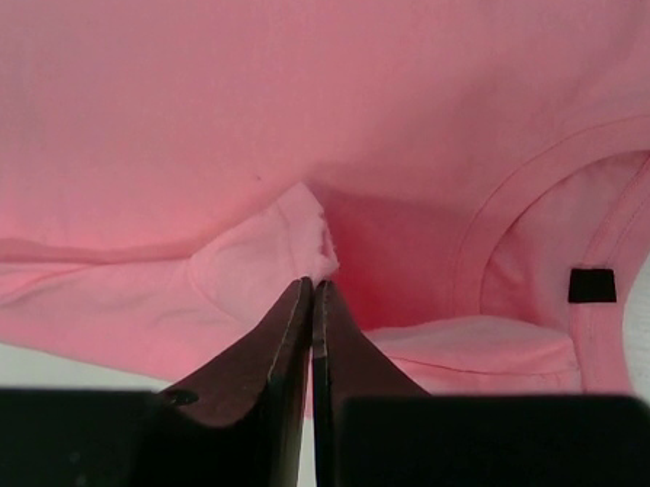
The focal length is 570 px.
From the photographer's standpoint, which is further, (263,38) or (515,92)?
(263,38)

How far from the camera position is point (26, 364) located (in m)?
0.488

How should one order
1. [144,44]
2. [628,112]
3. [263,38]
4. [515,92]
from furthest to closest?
[144,44] > [263,38] > [515,92] > [628,112]

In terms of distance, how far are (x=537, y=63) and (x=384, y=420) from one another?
9.99 inches

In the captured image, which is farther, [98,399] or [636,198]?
[636,198]

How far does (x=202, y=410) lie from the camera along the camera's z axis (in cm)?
7.0

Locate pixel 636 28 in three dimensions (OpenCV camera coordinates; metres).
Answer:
(0.130, -0.090, 0.231)

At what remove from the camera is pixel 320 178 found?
315 mm

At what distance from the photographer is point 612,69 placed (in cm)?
23.8

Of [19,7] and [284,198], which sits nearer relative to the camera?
[284,198]

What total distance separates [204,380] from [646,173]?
0.228m

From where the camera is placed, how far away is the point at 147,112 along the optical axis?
1.191 feet

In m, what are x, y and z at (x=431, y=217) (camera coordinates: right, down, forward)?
(0.054, -0.013, 0.291)

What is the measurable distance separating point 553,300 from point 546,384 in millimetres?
43

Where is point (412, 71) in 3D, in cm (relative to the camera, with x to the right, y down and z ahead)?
(4.3, -8.5, 27.9)

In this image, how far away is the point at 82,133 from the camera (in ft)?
1.292

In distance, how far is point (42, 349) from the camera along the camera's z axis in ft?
1.526

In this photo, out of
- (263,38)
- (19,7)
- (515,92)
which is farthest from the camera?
(19,7)

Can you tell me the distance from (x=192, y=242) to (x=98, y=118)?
0.356ft

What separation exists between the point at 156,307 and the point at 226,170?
112mm

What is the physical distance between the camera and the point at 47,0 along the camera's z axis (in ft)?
1.256

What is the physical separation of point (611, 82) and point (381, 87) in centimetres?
10.7

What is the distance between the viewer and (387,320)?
31.6 cm
